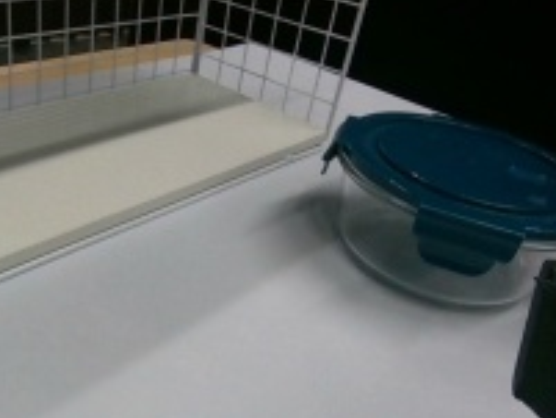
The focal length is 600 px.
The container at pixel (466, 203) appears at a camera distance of 0.33m.
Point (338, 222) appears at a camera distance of 0.42m.
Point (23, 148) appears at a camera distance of 0.39m.
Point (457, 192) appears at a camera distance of 0.34m.
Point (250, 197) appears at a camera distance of 0.43m.
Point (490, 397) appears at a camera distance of 0.30m.
